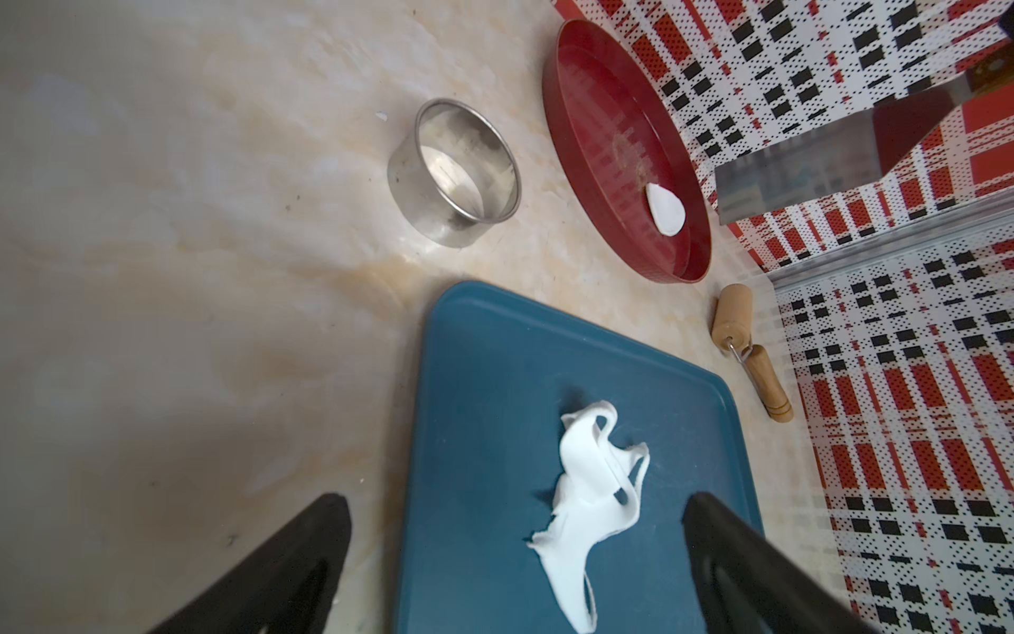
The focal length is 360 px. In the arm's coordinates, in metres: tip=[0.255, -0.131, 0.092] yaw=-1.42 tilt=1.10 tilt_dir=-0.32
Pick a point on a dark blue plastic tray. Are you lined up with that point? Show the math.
Dark blue plastic tray: pixel (519, 364)
Where the gripper would land if lowered straight down: (388, 508)
Offset right in the picture: about 0.067 m
Offset up in the picture: about 0.071 m
Picture right, in the arm's axes = (cos(yaw), sin(yaw)) = (cos(-1.42), sin(-1.42)) = (0.150, -0.989)
Picture up, in the arm's axes = (-sin(yaw), cos(yaw)) = (0.989, 0.150)
Move = offset right * picture right + offset up * picture up = 0.067 * (0.150, -0.989) + 0.071 * (0.989, 0.150) = (0.080, -0.056) m
Goal = tip + move = (0.255, -0.131) + (0.080, -0.056) = (0.335, -0.187) m
Distance to move = sqrt(0.080^2 + (-0.056)^2) = 0.098 m
Lined up (within 0.02 m)? 0.098 >= 0.02, so no
